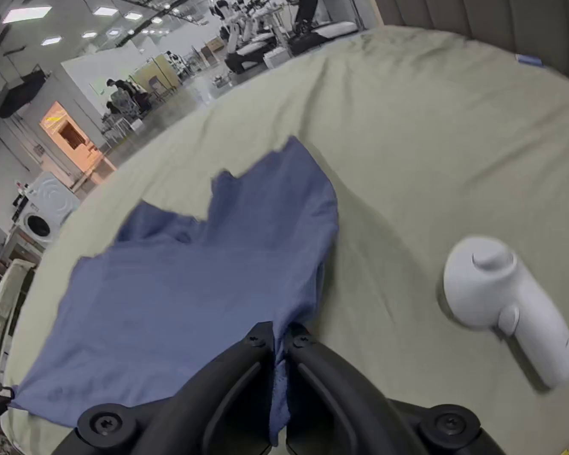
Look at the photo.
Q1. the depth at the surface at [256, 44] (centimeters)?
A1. 303.7 cm.

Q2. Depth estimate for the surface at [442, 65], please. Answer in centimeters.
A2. 35.4 cm.

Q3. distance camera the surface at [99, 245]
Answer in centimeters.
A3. 47.0 cm.

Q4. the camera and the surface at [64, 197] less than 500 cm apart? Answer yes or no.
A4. Yes.

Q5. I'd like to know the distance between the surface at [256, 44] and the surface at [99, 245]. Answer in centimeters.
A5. 384.3 cm.

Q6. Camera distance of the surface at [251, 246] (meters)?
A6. 0.212 m.

